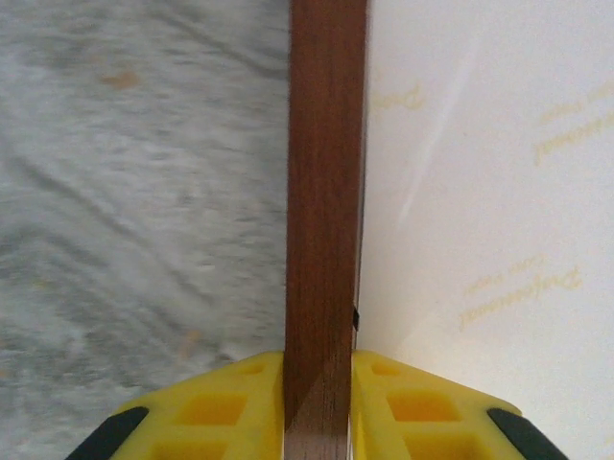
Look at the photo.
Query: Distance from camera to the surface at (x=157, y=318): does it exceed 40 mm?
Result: Yes.
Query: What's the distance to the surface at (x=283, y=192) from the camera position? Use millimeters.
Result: 94 mm.
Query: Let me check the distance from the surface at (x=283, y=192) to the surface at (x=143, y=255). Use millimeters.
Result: 39 mm.
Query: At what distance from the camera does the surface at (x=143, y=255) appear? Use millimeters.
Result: 95 mm.
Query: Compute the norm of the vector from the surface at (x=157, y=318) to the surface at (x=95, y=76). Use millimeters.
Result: 61 mm.
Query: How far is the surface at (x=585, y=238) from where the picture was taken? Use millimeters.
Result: 98 mm.
